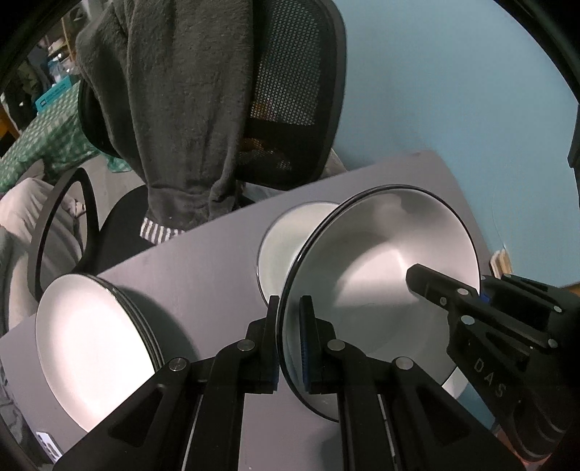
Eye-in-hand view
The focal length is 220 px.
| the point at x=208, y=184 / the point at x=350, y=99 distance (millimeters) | 396 |
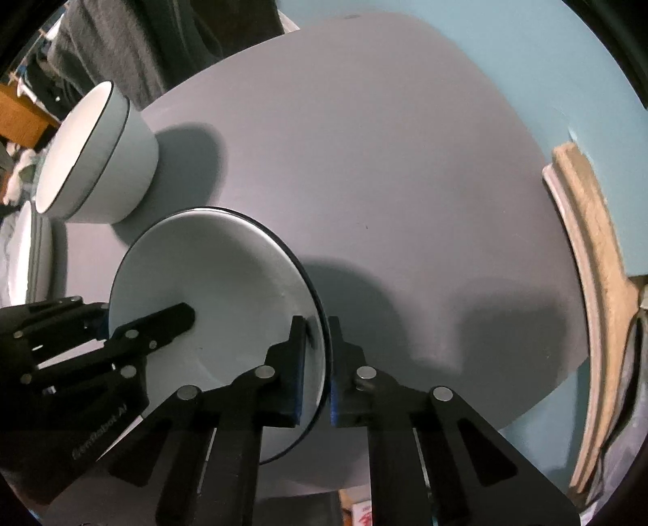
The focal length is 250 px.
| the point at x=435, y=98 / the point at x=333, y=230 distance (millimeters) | 135 |
